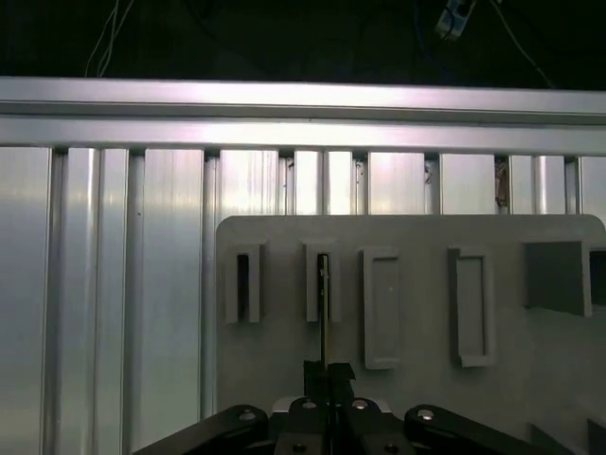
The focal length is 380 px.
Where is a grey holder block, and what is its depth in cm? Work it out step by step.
Location: (470, 264)
Edges: (470, 248), (474, 366)
Span in the image = √((474 − 470)² + (366 − 248)²) = 118 px
Real span ≈ 5.8 cm
Distance from the camera = focal length × real span ÷ span in the image = 380 × 5.8 ÷ 118 = 18.7 cm
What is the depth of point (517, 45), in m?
1.082
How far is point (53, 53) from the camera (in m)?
1.031
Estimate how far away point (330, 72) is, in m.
1.049
